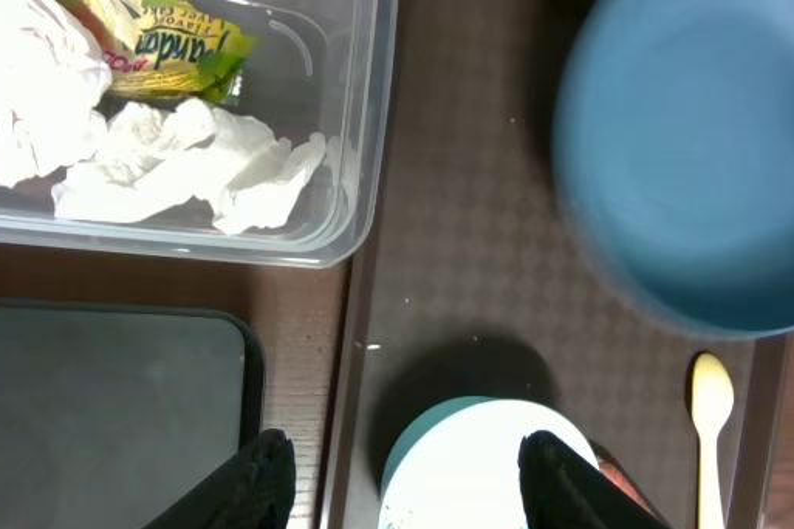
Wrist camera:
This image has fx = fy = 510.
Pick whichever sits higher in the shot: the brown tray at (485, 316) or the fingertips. the brown tray at (485, 316)
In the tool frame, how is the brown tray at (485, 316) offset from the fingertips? 4.6cm to the right; 7.4cm down; 18.0cm forward
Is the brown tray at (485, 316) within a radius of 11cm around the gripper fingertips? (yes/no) no
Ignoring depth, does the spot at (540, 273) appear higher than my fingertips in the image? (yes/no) yes
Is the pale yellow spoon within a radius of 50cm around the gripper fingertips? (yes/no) yes
